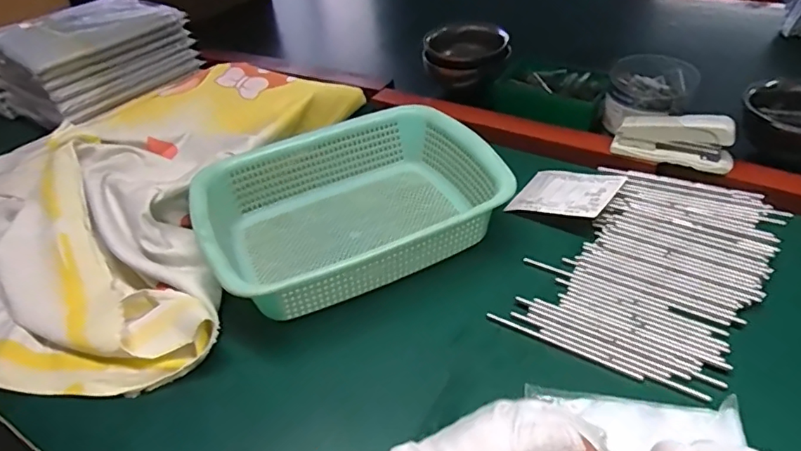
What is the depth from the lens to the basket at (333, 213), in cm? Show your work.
Edges: (206, 259), (503, 159)
True size across the view ≈ 33.6 cm
Apparent size = √((503 - 206)² + (259 - 159)²) = 313 px
Focal length ≈ 520 px
Distance from the camera = focal length · true size / apparent size = 520 · 33.6 / 313 = 55.8 cm
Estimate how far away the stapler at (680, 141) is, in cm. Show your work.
Edges: (610, 144), (733, 159)
True size across the view ≈ 13.9 cm
Apparent size = √((733 - 610)² + (159 - 144)²) = 124 px
Distance from the camera = focal length · true size / apparent size = 520 · 13.9 / 124 = 58.3 cm
